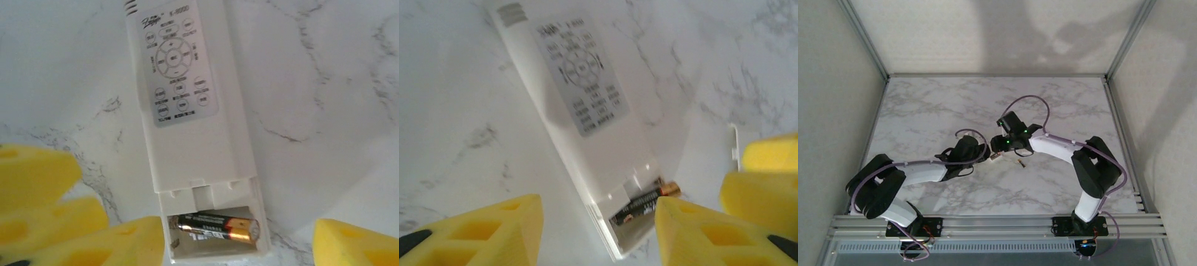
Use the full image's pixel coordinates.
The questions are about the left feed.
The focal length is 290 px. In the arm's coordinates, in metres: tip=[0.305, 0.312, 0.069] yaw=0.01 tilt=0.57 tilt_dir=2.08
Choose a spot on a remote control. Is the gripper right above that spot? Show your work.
Remote control: pixel (189, 147)
Going straight down, the gripper lands at: (272, 198)
Offset right in the image ~ -0.038 m
Offset up in the image ~ 0.025 m
Image right, in the arm's axes = (cos(yaw), sin(yaw)) = (cos(0.01), sin(0.01)) = (1.000, 0.010)
Image up, in the arm's axes = (-sin(yaw), cos(yaw)) = (-0.010, 1.000)
Move = offset right * image right + offset up * image up = -0.038 * (1.000, 0.010) + 0.025 * (-0.010, 1.000) = (-0.038, 0.025) m
Target = tip + move = (0.305, 0.312) + (-0.038, 0.025) = (0.267, 0.337) m
Distance to move = sqrt((-0.038)**2 + 0.025**2) = 0.045 m
Lined up (within 0.02 m)? 0.045 >= 0.02, so no
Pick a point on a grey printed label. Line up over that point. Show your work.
Grey printed label: pixel (174, 61)
Going straight down, the gripper lands at: (272, 198)
Offset right in the image ~ -0.045 m
Offset up in the image ~ 0.067 m
Image right, in the arm's axes = (cos(yaw), sin(yaw)) = (cos(0.01), sin(0.01)) = (1.000, 0.010)
Image up, in the arm's axes = (-sin(yaw), cos(yaw)) = (-0.010, 1.000)
Move = offset right * image right + offset up * image up = -0.045 * (1.000, 0.010) + 0.067 * (-0.010, 1.000) = (-0.046, 0.067) m
Target = tip + move = (0.305, 0.312) + (-0.046, 0.067) = (0.259, 0.379) m
Distance to move = sqrt((-0.046)**2 + 0.067**2) = 0.081 m
Lined up already (within 0.02 m)? 0.081 >= 0.02, so no
